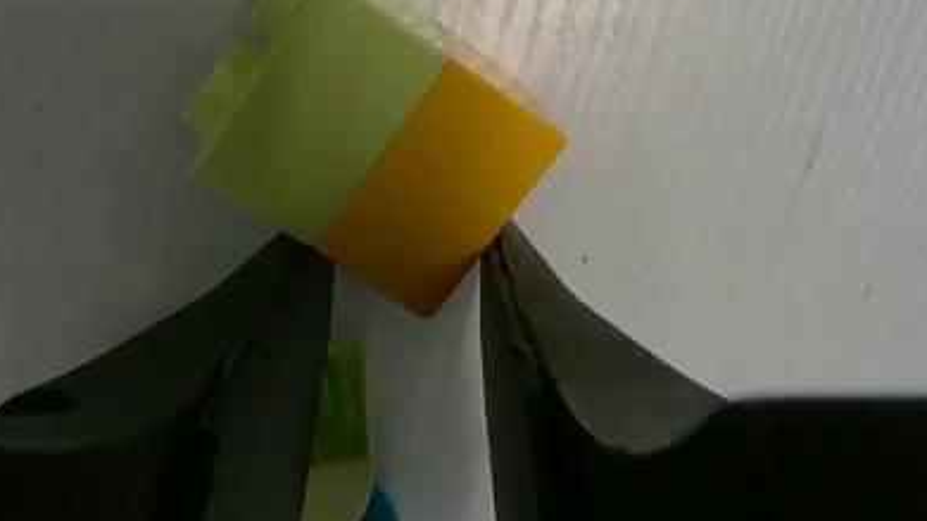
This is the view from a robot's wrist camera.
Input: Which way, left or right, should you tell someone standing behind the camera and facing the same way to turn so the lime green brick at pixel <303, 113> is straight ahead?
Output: Left
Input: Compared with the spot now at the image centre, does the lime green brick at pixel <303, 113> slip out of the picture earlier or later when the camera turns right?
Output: Earlier
